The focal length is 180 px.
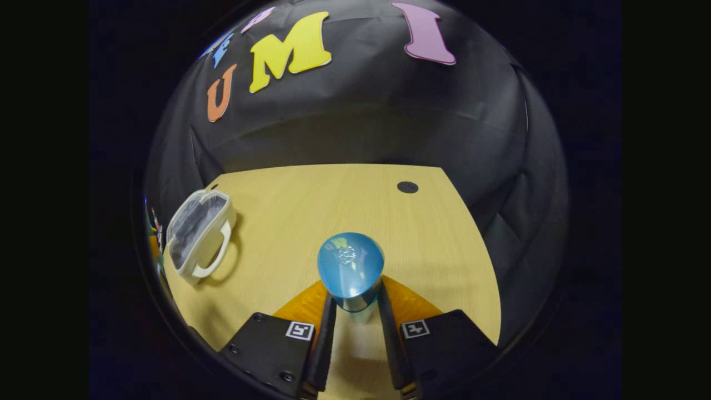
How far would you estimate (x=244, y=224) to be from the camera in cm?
38.0

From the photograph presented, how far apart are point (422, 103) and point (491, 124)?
253mm

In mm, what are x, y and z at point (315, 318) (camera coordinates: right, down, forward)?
(-20, 65, 86)

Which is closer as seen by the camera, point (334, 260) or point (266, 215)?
point (334, 260)

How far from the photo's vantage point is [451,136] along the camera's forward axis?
1.532 ft

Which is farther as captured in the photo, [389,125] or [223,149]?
[223,149]

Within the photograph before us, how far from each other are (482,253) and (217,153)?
109.9cm

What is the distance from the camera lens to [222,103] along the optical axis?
1.583 ft

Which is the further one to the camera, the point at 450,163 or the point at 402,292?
the point at 450,163

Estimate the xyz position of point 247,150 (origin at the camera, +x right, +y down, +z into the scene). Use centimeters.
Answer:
(-43.5, -31.2, 62.7)

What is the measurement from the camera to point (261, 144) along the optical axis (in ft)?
1.936

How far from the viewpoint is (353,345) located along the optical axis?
0.175m

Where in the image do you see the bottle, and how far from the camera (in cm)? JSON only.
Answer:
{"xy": [351, 270], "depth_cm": 9.1}

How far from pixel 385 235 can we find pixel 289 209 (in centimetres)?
23.1

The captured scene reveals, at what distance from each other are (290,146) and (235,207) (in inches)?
12.50

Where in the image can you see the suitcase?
(199, 233)

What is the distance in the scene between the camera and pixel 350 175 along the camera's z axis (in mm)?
513

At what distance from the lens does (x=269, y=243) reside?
32.9 cm

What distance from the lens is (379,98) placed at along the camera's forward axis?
417mm
